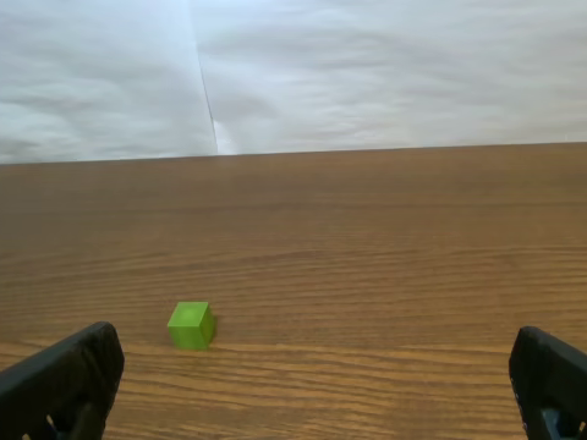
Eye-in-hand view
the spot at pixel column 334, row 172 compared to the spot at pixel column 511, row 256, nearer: The spot at pixel column 511, row 256
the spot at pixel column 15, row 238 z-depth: 503mm
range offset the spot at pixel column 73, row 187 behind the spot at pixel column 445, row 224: 184mm
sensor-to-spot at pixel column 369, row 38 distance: 539mm
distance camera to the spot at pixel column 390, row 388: 272mm
